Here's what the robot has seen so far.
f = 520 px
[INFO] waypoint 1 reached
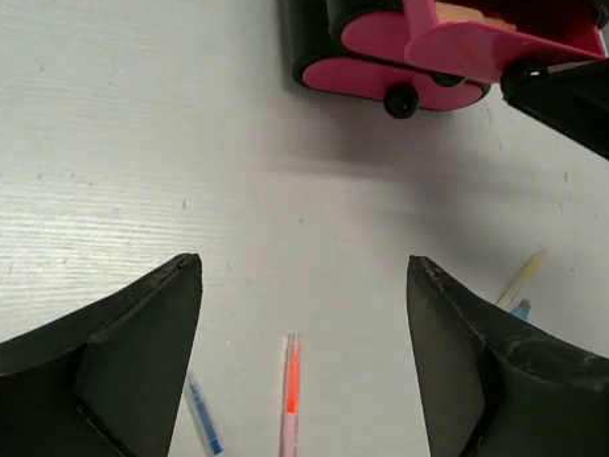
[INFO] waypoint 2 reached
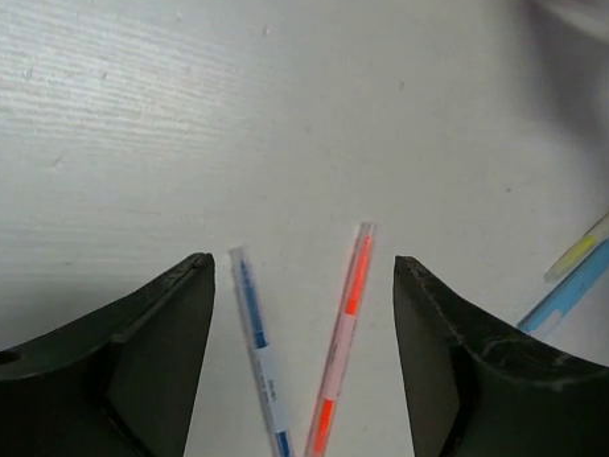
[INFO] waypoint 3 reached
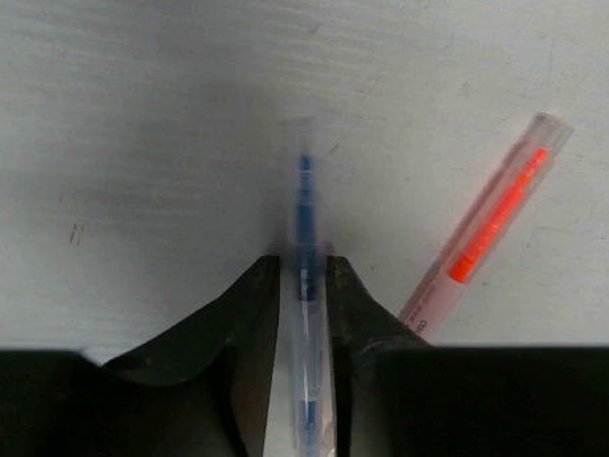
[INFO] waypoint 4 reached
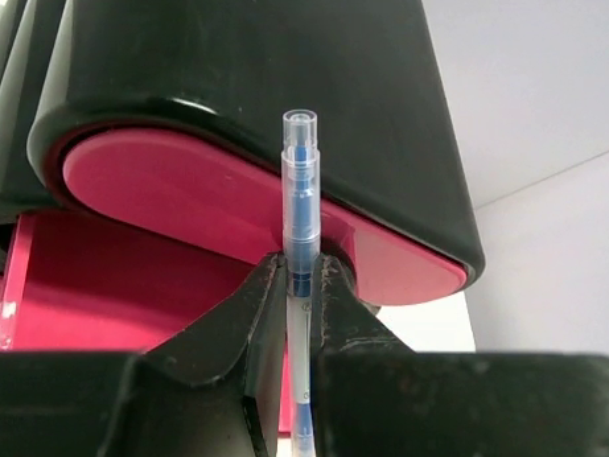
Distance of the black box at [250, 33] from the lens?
About 15.8 cm
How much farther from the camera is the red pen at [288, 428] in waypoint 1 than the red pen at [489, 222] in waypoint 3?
19.9 cm
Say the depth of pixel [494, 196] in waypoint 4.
About 67.5 cm
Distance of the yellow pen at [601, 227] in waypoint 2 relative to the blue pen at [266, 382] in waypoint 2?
About 29.9 cm
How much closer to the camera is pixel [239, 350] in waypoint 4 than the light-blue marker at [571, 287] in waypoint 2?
30.1 cm
